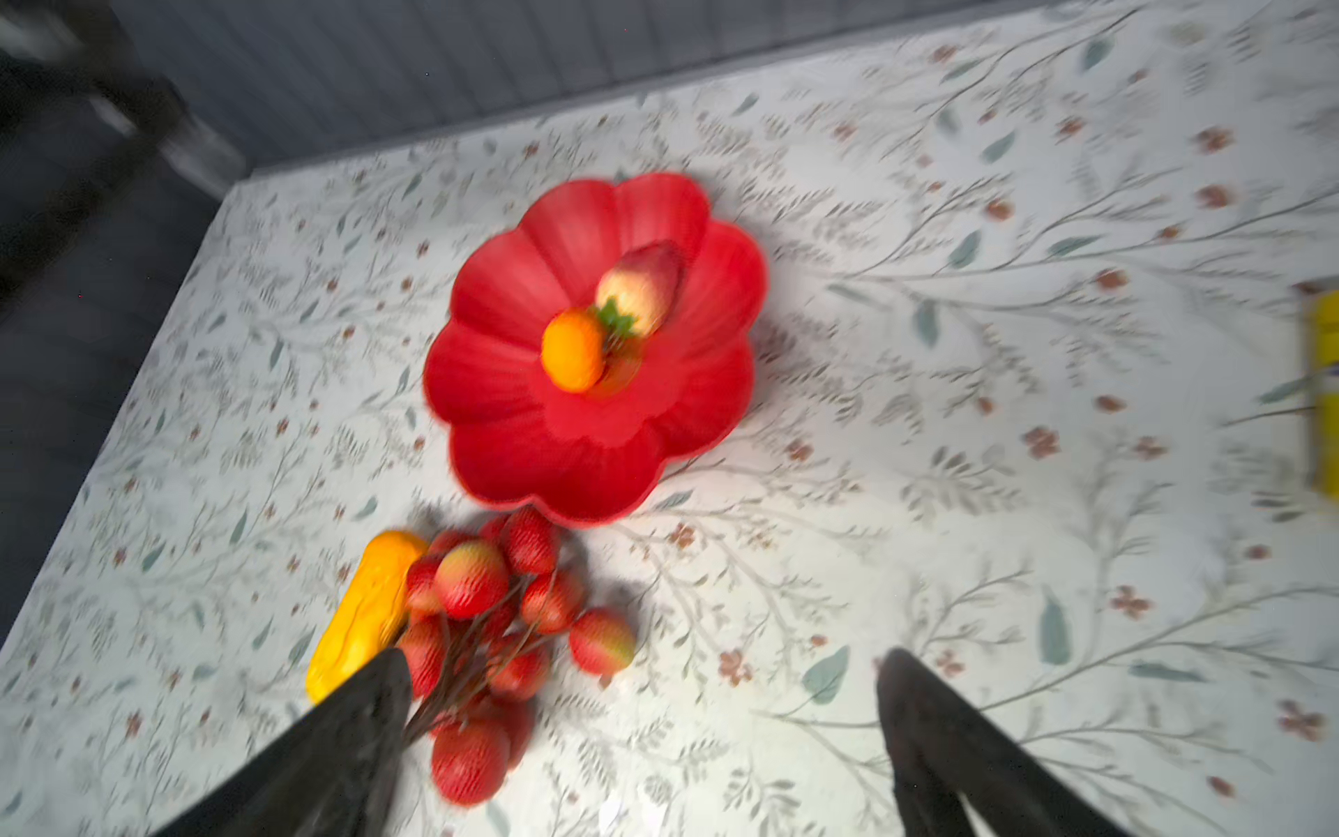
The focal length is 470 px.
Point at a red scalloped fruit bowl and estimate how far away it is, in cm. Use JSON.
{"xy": [574, 455], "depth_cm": 33.8}
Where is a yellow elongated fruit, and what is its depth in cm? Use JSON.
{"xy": [360, 635], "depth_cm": 30.5}
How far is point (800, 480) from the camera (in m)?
0.292
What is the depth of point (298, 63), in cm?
53.3
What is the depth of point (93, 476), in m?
0.527
